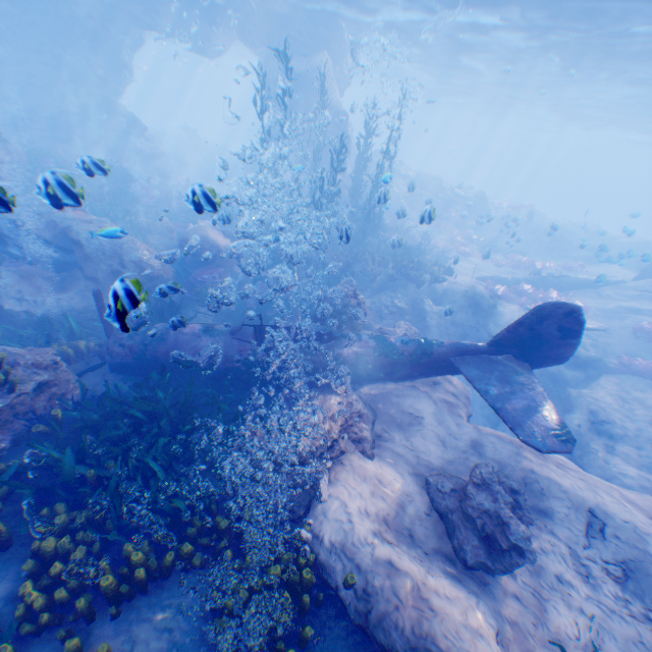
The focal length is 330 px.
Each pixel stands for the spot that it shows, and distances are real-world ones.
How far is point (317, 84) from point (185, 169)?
68.4ft

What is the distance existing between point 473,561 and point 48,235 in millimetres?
15060

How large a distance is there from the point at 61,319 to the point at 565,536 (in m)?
13.0

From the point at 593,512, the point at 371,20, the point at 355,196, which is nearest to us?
the point at 593,512

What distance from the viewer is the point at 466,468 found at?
6.43 metres

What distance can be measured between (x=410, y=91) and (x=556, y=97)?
18.4 m

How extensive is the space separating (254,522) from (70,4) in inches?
1224

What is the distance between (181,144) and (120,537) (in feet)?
142

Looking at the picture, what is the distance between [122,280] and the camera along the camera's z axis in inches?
97.9

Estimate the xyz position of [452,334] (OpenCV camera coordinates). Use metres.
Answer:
(6.35, 0.43, 16.33)

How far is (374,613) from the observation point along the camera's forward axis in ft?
13.6

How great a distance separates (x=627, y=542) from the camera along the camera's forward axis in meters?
5.45

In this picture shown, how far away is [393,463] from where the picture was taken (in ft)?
20.7

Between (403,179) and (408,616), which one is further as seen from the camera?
(403,179)

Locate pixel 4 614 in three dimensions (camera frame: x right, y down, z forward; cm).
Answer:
(-394, 354, 400)

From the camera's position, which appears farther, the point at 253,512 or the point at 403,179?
the point at 403,179

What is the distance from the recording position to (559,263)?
83.5 feet

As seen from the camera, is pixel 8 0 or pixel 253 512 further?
pixel 8 0

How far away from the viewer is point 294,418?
5703 mm

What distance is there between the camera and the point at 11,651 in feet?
11.3

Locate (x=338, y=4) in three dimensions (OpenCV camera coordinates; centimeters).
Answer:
(78, -1966, 1994)

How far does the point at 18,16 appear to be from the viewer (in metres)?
20.7

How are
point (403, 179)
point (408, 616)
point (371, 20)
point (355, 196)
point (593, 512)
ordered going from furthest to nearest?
point (403, 179), point (371, 20), point (355, 196), point (593, 512), point (408, 616)
